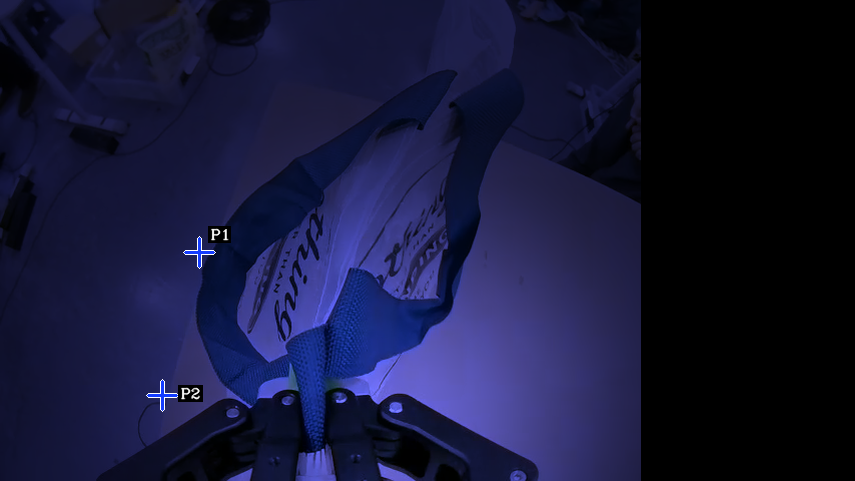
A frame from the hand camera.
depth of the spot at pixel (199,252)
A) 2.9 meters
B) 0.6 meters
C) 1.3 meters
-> C) 1.3 meters
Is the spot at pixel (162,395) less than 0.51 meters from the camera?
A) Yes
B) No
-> B) No
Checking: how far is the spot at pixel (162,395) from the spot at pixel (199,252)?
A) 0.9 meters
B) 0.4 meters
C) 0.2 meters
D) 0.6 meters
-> D) 0.6 meters
